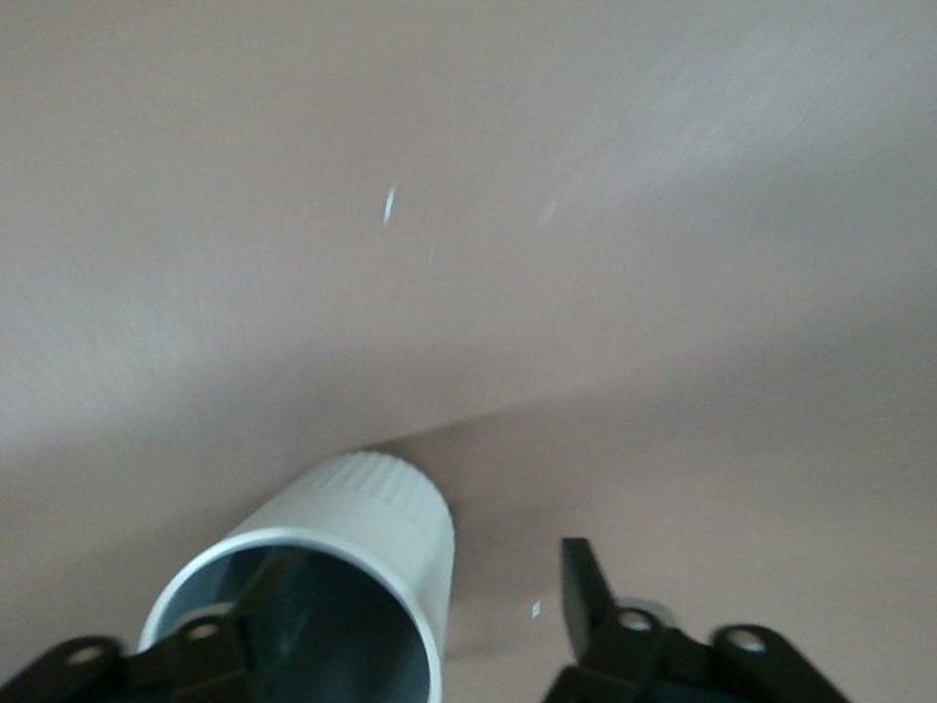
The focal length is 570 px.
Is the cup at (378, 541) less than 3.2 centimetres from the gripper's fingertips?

Yep

